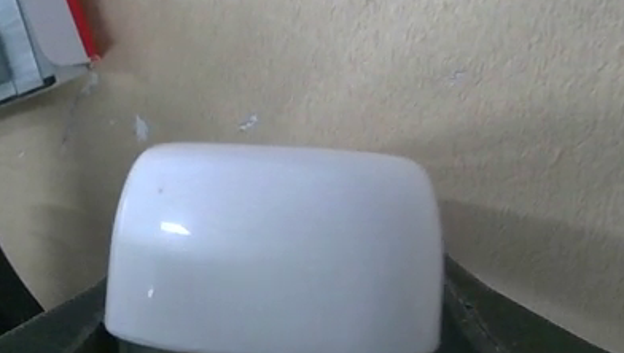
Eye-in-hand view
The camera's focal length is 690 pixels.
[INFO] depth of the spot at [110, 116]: 200 mm
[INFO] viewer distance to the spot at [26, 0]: 176 mm
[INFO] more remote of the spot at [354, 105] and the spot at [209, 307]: the spot at [354, 105]
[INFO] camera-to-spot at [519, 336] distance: 89 mm
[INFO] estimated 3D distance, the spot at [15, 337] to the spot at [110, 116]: 120 mm
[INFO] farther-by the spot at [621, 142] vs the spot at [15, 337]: 49 mm
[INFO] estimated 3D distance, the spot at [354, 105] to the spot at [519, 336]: 84 mm
